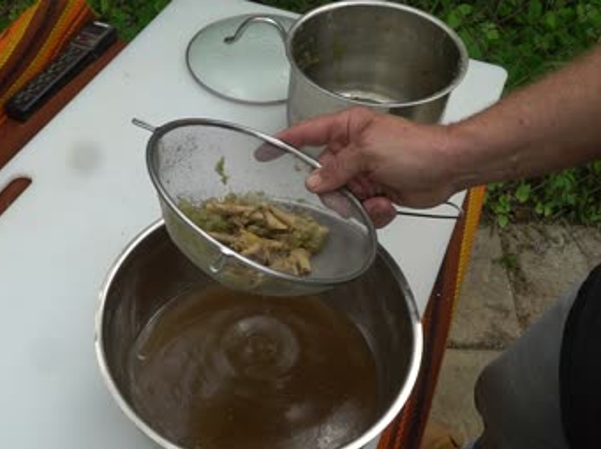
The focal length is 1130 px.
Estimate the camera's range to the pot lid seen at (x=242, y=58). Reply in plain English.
In camera coordinates, the pot lid seen at (x=242, y=58) has a depth of 1.53 m.

